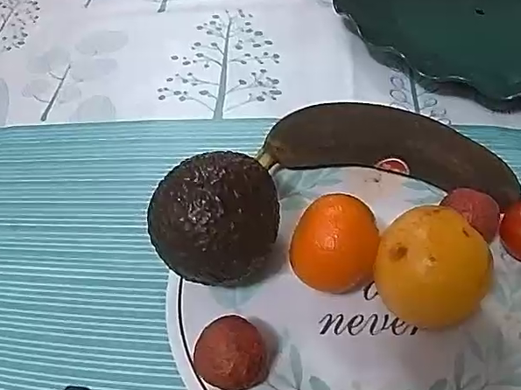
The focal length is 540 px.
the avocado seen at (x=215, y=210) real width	5.9 cm.
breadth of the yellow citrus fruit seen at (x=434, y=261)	5.2 cm.
